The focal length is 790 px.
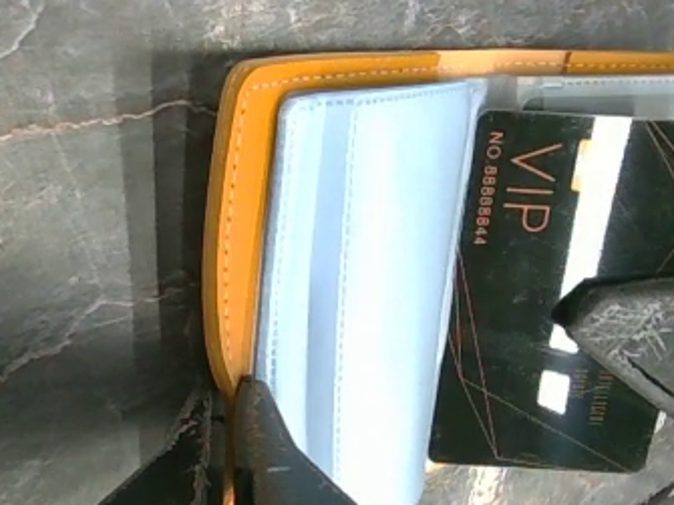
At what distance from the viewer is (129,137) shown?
0.12 meters

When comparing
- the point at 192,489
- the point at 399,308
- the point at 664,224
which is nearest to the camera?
the point at 192,489

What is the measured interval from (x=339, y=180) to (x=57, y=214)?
0.05 m

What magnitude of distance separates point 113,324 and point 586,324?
4.13 inches

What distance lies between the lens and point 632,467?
0.20m

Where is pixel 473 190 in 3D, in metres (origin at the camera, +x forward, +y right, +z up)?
(0.176, 0.029, 0.013)

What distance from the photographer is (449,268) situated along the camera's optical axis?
0.576 ft

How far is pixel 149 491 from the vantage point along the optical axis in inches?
3.53

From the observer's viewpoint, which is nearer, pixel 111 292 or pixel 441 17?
pixel 111 292

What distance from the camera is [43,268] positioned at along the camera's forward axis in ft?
0.39

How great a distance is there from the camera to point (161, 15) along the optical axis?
4.87 inches

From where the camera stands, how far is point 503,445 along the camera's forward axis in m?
0.19

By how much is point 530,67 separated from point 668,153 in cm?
3.5

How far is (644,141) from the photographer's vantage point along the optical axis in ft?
0.58

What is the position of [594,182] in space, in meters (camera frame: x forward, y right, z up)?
(0.177, 0.054, 0.015)

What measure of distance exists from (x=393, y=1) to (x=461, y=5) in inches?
0.81

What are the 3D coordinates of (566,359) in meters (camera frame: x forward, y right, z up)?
(0.187, 0.052, -0.025)

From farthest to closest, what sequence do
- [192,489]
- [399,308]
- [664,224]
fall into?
[664,224]
[399,308]
[192,489]

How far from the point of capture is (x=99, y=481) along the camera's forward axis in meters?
0.14

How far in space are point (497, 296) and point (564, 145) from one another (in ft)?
0.12

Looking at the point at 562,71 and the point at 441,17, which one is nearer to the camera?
the point at 441,17

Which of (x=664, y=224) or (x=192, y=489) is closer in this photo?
(x=192, y=489)
